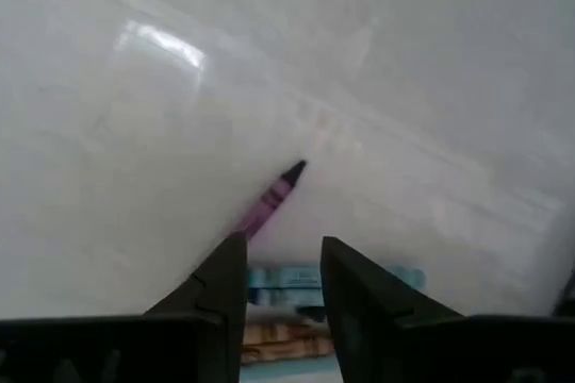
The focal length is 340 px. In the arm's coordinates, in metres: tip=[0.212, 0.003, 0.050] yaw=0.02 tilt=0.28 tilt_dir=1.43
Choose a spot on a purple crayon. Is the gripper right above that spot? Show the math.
Purple crayon: pixel (276, 194)
Going straight down, the gripper lands at: (272, 223)
Gap right in the image ~ 0.000 m
Gap up in the image ~ 0.014 m
Image right, in the arm's axes = (cos(yaw), sin(yaw)) = (cos(0.02), sin(0.02)) = (1.000, 0.020)
Image up, in the arm's axes = (-sin(yaw), cos(yaw)) = (-0.020, 1.000)
Move = gap right * image right + gap up * image up = 0.000 * (1.000, 0.020) + 0.014 * (-0.020, 1.000) = (0.000, 0.014) m
Goal = tip + move = (0.212, 0.003) + (0.000, 0.014) = (0.212, 0.017) m
Distance to move = sqrt(0.000**2 + 0.014**2) = 0.014 m
Lined up (within 0.02 m)? 0.014 < 0.02, so yes
